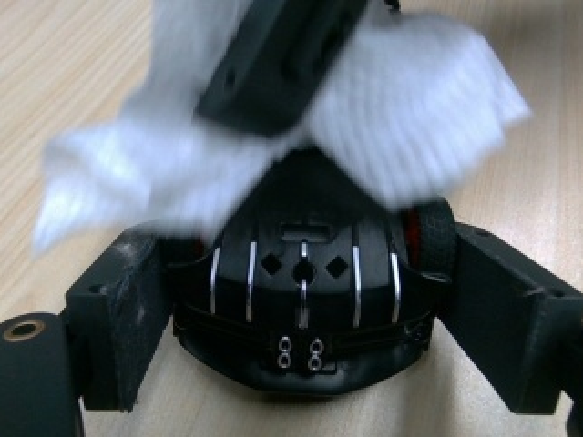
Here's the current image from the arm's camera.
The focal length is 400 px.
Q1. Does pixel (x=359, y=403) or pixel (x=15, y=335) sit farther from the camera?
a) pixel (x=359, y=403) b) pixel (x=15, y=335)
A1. a)

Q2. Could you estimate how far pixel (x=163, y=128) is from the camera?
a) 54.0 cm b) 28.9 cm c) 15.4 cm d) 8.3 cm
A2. d)

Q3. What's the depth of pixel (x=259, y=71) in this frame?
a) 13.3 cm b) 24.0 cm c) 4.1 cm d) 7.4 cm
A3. d)

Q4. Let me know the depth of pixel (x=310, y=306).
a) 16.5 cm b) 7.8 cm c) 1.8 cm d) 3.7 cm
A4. b)

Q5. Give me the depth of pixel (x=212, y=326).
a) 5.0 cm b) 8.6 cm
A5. b)

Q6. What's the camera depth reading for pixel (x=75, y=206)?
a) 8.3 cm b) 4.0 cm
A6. a)

